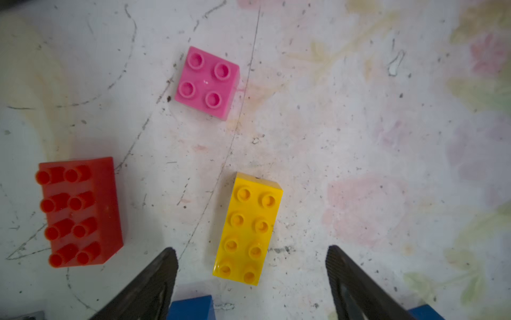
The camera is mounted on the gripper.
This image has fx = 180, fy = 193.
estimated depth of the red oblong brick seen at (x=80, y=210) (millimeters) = 109
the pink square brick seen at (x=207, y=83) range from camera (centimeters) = 11
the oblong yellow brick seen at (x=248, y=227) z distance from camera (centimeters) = 12
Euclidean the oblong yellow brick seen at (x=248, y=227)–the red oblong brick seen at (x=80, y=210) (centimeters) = 10
